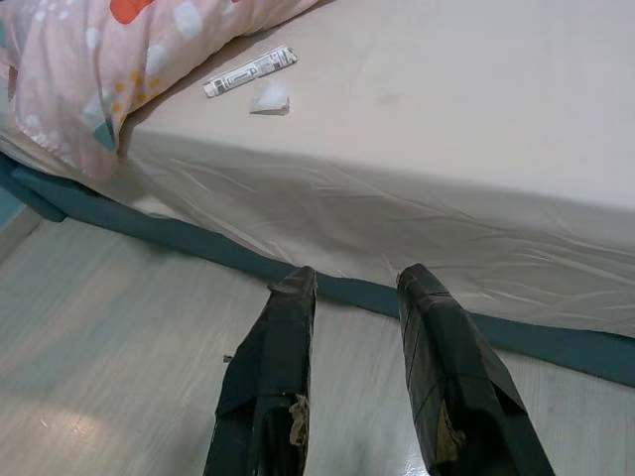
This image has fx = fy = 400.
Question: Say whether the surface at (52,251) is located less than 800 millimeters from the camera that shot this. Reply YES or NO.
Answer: NO

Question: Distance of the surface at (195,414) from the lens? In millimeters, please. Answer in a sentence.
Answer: The z-distance from the camera to the surface at (195,414) is 800 millimeters.

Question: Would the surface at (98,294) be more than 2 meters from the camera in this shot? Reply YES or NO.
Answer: NO

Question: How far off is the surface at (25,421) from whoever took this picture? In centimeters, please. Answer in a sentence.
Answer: In camera coordinates, the surface at (25,421) has a depth of 86.6 centimeters.

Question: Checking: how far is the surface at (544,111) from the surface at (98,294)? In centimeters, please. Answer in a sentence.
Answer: The surface at (544,111) and the surface at (98,294) sit about 101.4 centimeters from each other.

